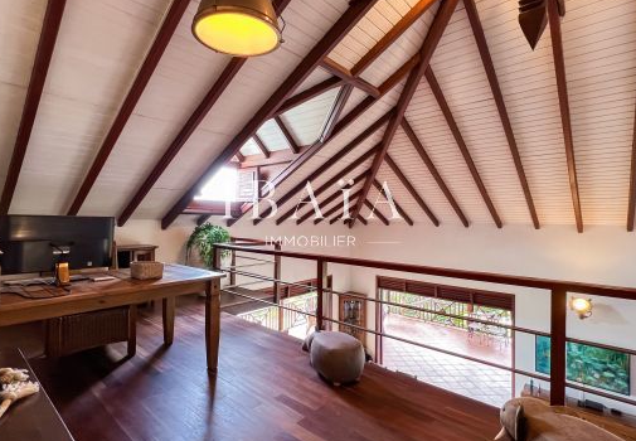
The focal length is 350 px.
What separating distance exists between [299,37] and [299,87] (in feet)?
2.63

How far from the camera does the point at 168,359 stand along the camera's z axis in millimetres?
2845

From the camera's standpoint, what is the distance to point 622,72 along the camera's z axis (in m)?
3.67

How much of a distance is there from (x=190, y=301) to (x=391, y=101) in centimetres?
392

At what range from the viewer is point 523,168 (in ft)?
17.2

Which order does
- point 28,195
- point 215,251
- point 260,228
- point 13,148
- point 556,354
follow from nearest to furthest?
1. point 556,354
2. point 13,148
3. point 28,195
4. point 215,251
5. point 260,228

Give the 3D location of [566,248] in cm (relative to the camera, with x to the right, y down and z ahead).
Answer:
(448, 51, 640)

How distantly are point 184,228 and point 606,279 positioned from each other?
278 inches

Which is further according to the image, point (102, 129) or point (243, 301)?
point (243, 301)

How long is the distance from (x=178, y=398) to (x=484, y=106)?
4710 mm

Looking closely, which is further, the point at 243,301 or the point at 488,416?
the point at 243,301

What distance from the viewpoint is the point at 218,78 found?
3.10m

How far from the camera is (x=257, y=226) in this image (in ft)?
21.9

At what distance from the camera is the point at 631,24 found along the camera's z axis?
3289 mm

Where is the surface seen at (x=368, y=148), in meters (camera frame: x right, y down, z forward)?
(0.83, -1.21, 5.79)

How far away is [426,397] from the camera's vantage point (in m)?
2.33

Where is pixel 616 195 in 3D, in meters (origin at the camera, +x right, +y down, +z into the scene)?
(4.39, -0.36, 5.22)

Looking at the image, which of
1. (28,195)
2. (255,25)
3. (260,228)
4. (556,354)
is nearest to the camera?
(255,25)

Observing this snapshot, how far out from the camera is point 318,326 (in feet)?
10.4

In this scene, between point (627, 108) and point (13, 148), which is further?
point (627, 108)

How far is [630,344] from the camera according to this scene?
5.86 m

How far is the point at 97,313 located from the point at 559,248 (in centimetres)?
722

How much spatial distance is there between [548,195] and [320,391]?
17.3ft
